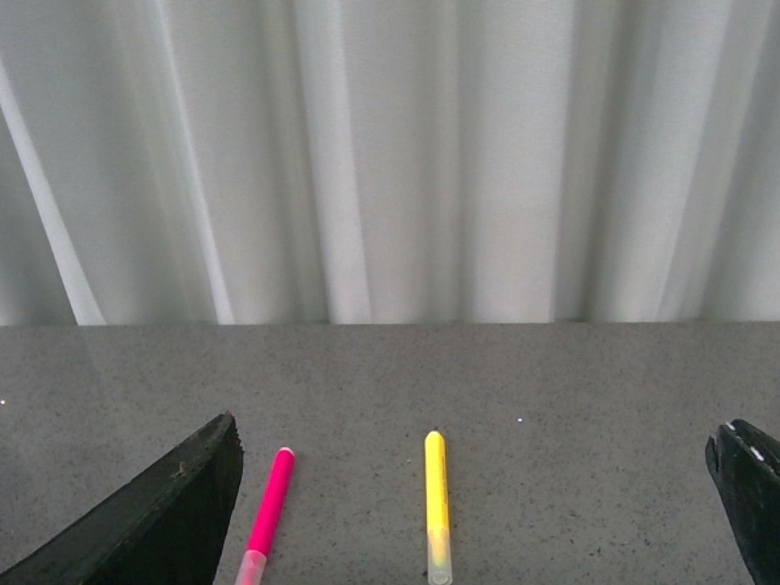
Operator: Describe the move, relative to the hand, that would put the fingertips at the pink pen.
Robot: 0.124 meters to the left, 0.249 meters down, 0.144 meters forward
